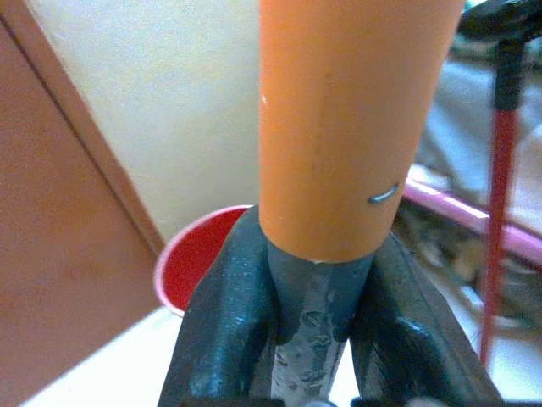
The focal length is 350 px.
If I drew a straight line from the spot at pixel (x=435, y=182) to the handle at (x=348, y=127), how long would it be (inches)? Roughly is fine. approx. 27in
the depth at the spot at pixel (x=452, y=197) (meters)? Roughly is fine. approx. 0.66m
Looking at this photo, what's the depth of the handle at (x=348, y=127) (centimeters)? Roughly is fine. approx. 5cm
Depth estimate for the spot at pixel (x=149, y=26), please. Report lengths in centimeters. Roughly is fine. approx. 61cm
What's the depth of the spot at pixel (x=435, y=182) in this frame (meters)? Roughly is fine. approx. 0.67m
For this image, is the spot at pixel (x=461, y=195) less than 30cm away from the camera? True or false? false
